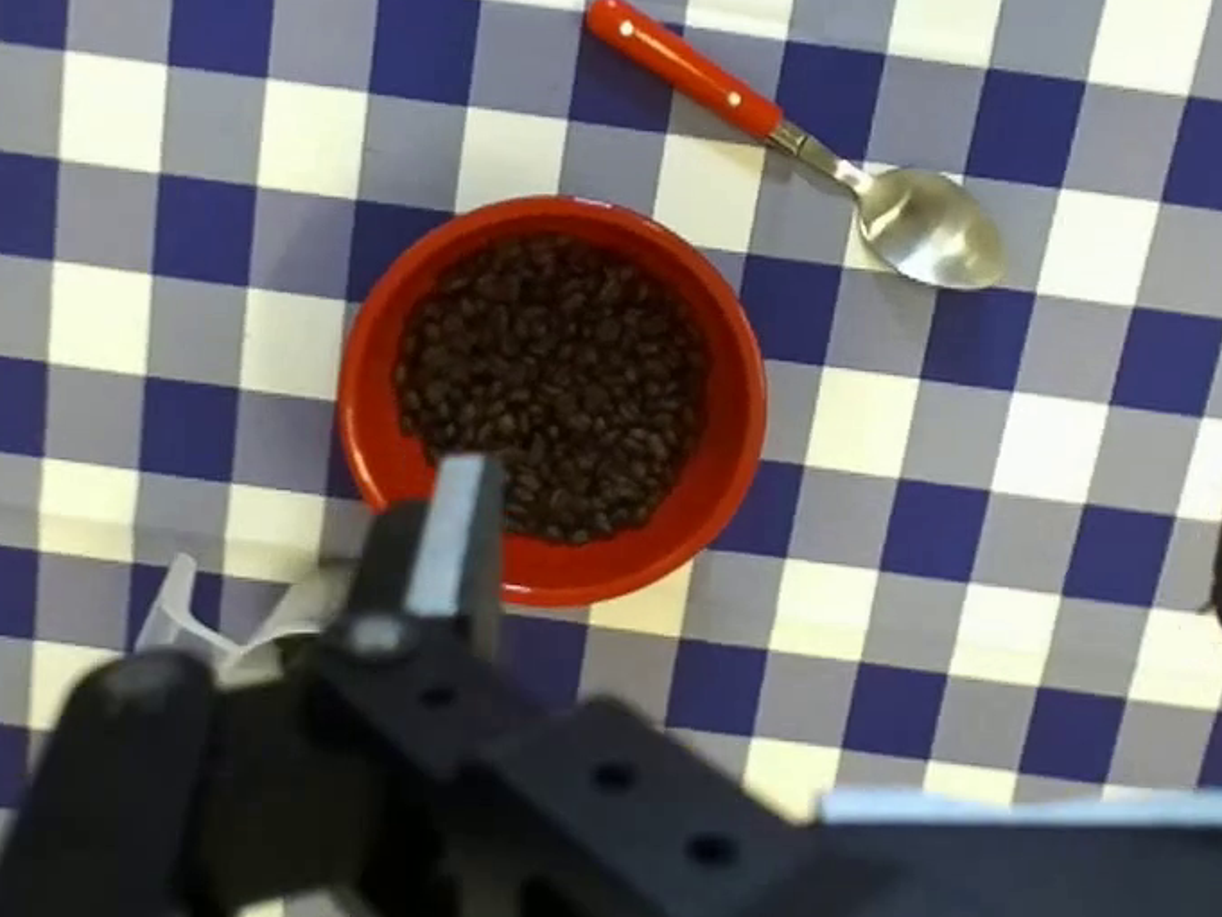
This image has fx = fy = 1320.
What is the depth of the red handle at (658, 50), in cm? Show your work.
Physical span ≈ 8.5 cm
Endpoints: (590, 5), (772, 126)
Apparent span = √((772 - 590)² + (126 - 5)²) = 219 px
Distance = focal length · physical span / apparent span = 1320 · 8.5 / 219 = 51.2 cm
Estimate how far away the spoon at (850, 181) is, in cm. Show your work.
Physical span ≈ 19.3 cm
Endpoints: (586, 23), (1001, 272)
Apparent span = √((1001 - 586)² + (272 - 23)²) = 484 px
Distance = focal length · physical span / apparent span = 1320 · 19.3 / 484 = 52.6 cm
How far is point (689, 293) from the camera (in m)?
0.51
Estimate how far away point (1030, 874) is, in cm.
9.0
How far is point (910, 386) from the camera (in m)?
0.55
